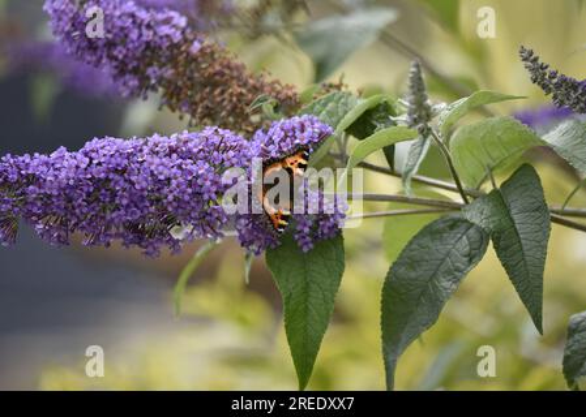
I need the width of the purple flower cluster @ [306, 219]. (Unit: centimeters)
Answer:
It's about 5.2 centimeters across.
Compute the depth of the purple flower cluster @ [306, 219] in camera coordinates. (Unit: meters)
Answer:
The camera is 0.788 meters from the purple flower cluster @ [306, 219].
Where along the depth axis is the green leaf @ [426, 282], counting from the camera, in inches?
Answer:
30.3 inches from the camera.
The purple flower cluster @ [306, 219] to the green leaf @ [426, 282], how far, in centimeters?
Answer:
Around 7.3 centimeters.
